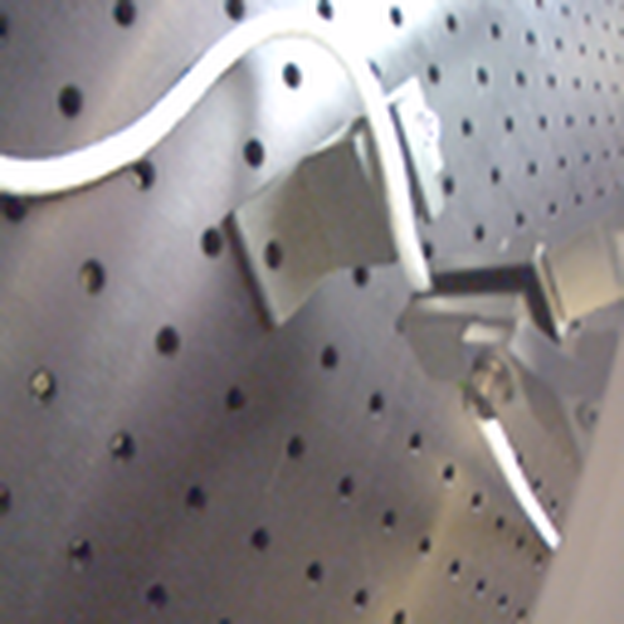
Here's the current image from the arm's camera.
depth from camera for the point at (514, 197)
No need to be exact. It's 230 mm away.
What's the depth of the point at (104, 187) in this frame? No need to be exact. I'd estimate 123 mm.
Which is the closer of the two, the point at (12, 421) or the point at (592, 60)? That would be the point at (12, 421).
Give me the direct distance from the point at (104, 187) to the point at (470, 207). No need to be exact. Approximately 148 mm.
What's the distance between the point at (494, 138) and the point at (85, 519)? No need to be exact. Roughly 201 mm in a straight line.
How far would I have to move to get from the point at (514, 197) to the point at (592, 60) in a straight line? No need to be exact. Roughly 135 mm.
What's the depth to the point at (85, 519)? No need to be exact. Roughly 122 mm.
What's the depth of the point at (494, 138) in this frame? No need to be exact. Estimated at 220 mm.
